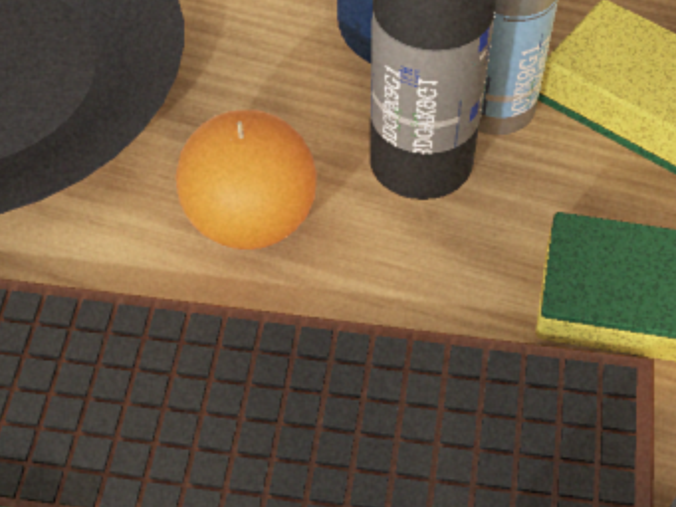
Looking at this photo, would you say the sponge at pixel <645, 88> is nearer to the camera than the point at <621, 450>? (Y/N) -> N
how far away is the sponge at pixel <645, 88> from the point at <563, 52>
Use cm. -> about 5.1 centimeters
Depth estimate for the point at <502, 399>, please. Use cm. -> about 55.6 centimeters
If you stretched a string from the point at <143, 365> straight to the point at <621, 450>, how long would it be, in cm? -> about 23.5 centimeters
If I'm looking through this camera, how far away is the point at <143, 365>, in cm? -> about 56.9 centimeters
